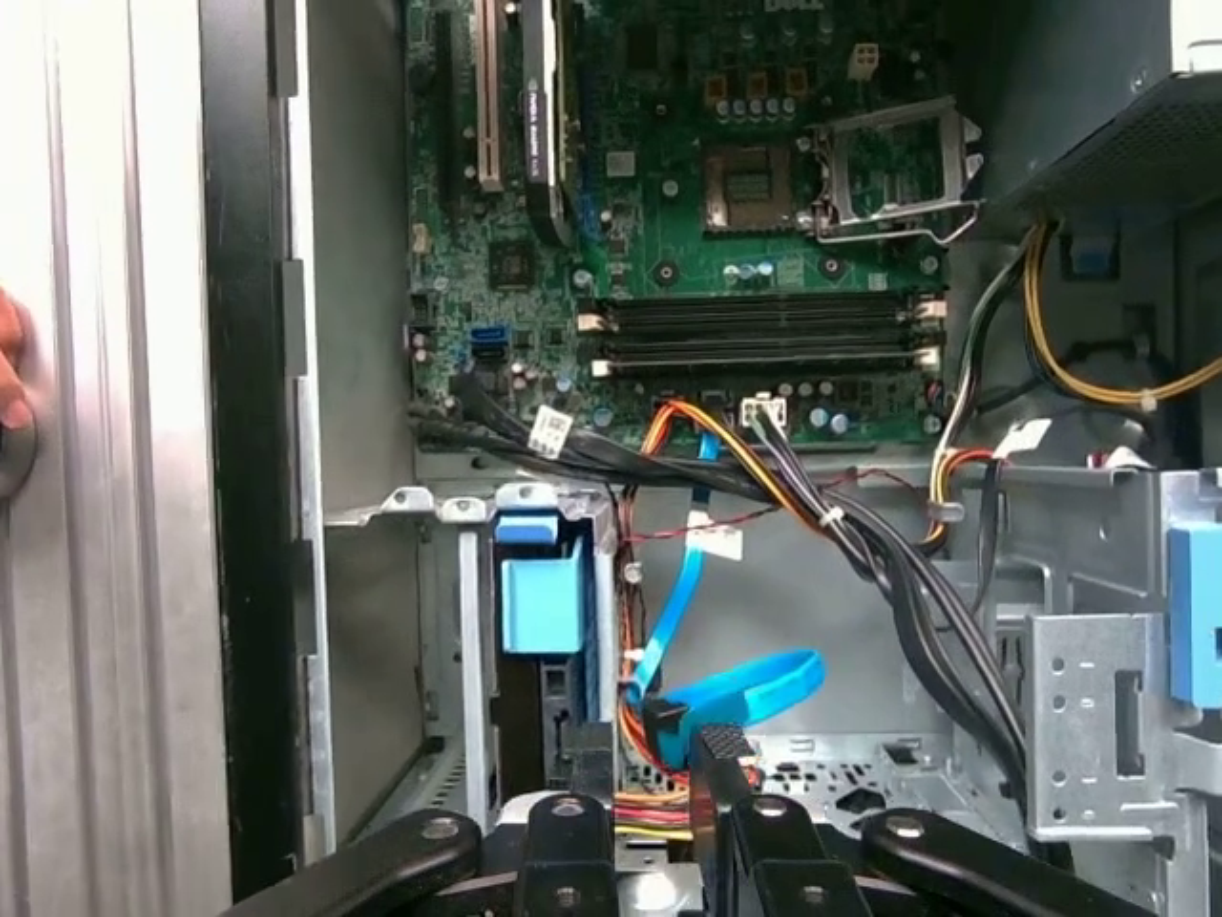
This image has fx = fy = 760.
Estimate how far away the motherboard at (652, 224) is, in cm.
33.7
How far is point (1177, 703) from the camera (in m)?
0.197
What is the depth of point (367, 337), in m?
0.304
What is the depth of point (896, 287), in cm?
34.0
